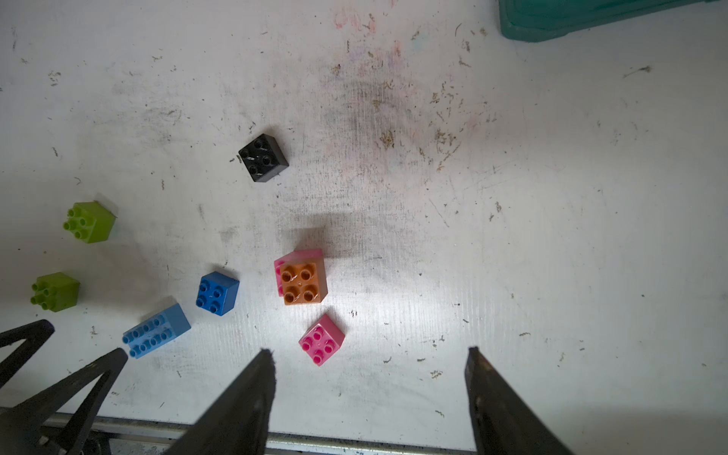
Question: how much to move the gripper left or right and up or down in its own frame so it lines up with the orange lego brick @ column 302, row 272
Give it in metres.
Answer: Left: 0.056 metres, down: 0.036 metres.

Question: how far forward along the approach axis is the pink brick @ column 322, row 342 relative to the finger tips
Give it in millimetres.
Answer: 113 millimetres.

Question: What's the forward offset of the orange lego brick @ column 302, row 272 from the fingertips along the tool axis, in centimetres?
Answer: 10.2 centimetres.

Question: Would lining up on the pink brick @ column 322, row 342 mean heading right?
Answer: No.

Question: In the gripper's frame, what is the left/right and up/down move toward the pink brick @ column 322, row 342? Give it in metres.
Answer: Left: 0.049 metres, down: 0.124 metres.

